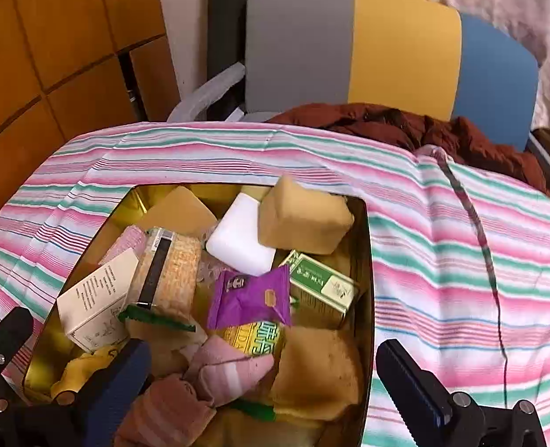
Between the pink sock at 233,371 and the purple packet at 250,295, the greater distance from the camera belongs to the purple packet.
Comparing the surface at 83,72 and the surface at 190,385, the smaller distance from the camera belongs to the surface at 190,385.
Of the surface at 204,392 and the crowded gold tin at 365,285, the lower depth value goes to the surface at 204,392.
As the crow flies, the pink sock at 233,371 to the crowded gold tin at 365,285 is 12 cm.
